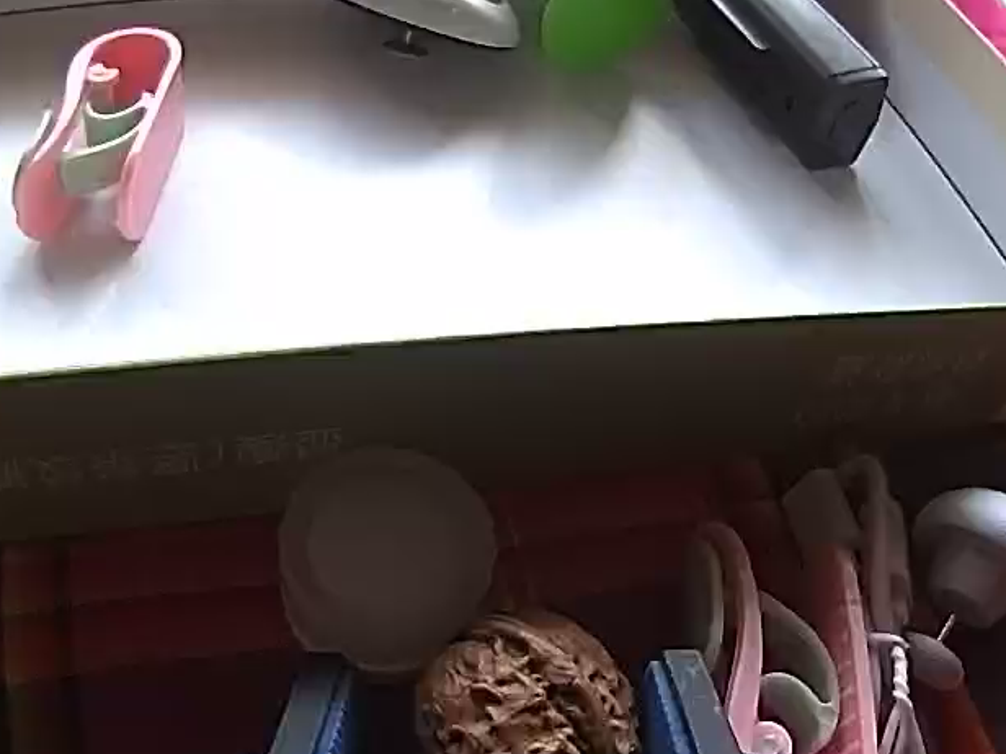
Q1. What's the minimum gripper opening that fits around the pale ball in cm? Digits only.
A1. 2.7

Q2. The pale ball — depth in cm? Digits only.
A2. 12.2

